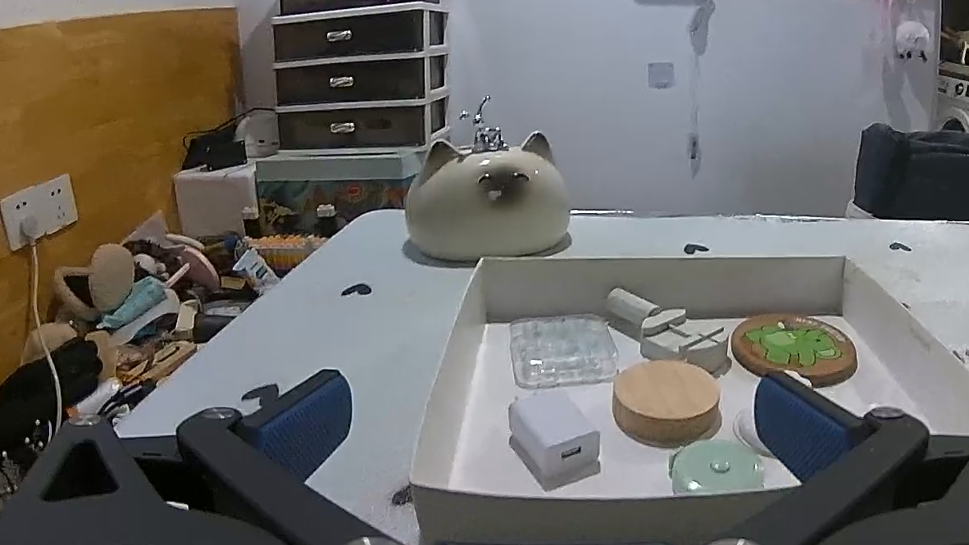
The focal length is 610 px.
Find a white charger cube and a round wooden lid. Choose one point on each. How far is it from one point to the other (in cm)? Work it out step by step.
White charger cube: at (552, 439), depth ≈ 31.6 cm
Round wooden lid: at (666, 402), depth ≈ 35.6 cm
Offset across the image ≈ 6.9 cm
Depth offset = 35.6 - 31.6 = 4.0 cm
Distance = √(offset across the image² + depth offset²) = √(6.9² + 4.0²) = 8.0 cm
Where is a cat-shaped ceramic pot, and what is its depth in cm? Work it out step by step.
Pixel: (487, 202)
Edge pixels: (404, 204), (567, 193)
Apparent size = √((567 - 404)² + (204 - 193)²) = 163 px
Real size ≈ 17.2 cm
Distance from the camera = focal length · real size / apparent size = 610 · 17.2 / 163 = 64.4 cm
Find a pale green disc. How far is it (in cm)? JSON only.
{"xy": [716, 468], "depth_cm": 30.1}
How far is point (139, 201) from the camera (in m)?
1.027
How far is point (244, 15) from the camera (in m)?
1.324
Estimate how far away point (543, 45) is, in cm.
130.1
